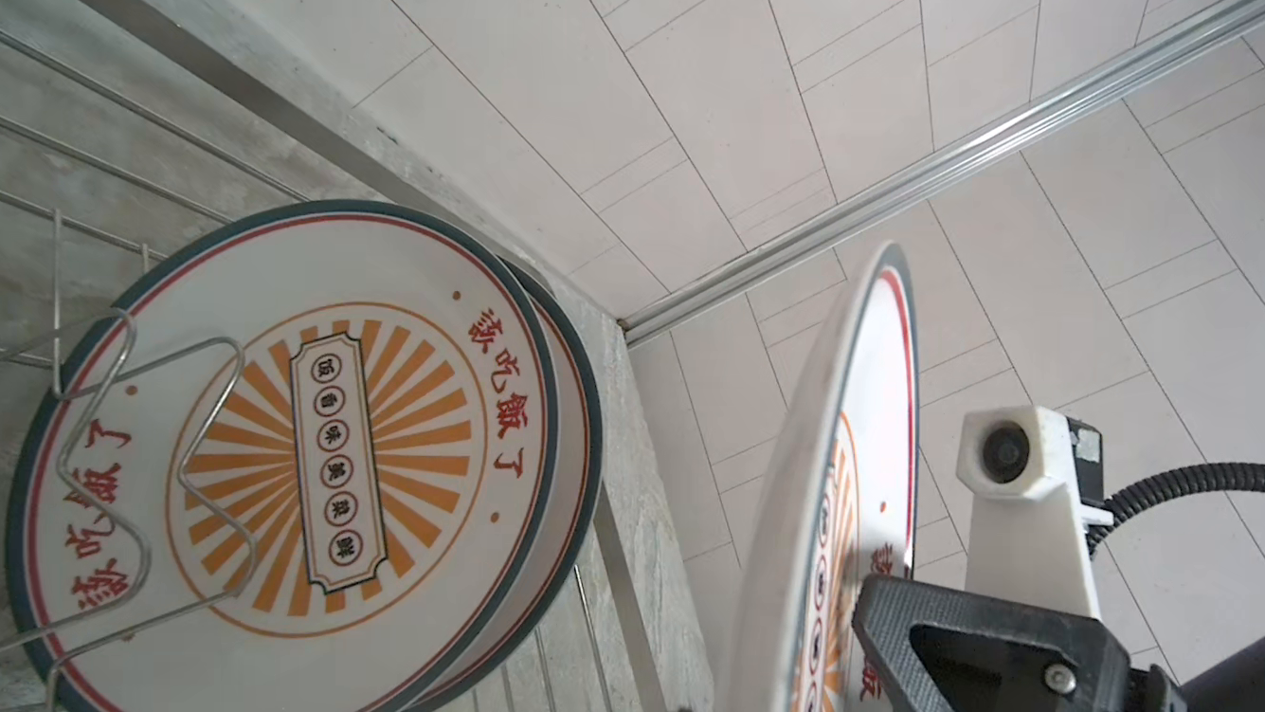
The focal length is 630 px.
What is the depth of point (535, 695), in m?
0.404
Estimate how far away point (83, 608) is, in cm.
19.2
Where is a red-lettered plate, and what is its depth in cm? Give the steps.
Position in the image: (379, 445)
Endpoints: (137, 376), (483, 632)
Size in the image = sqrt((483 - 137)**2 + (632 - 376)**2) = 430 px
Actual size ~ 14.9 cm
Distance = focal length * actual size / size in the image = 630 * 14.9 / 430 = 21.8 cm
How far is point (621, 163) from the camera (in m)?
0.660
